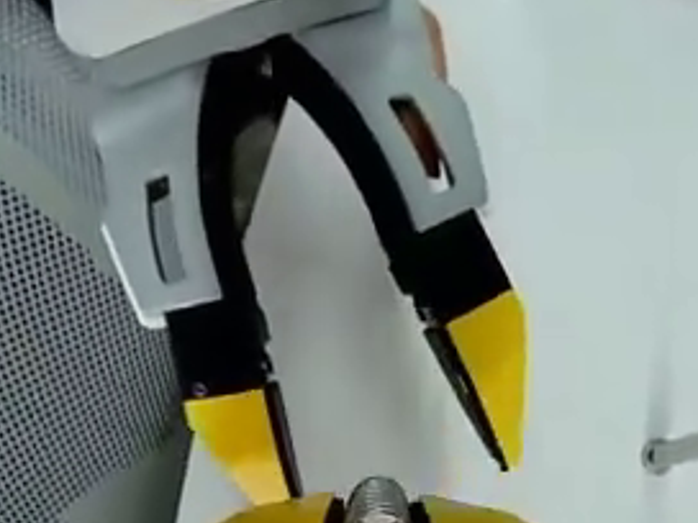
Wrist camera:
viewer distance to the spot at pixel column 260, row 29 (cm): 11.7
lens-to-spot at pixel column 142, row 129 distance (cm): 12.2
the spot at pixel column 232, row 37 depth value (cm): 11.7
the spot at pixel column 599, row 493 z distance from camera (cm): 20.9
the spot at pixel column 558, row 416 camera distance (cm): 22.8
viewer distance to the spot at pixel column 524, row 260 (cm): 26.6
depth to the spot at pixel column 265, row 483 (cm): 12.7
Euclidean the spot at pixel column 524, row 260–the spot at pixel column 599, row 493 (cm): 12.1
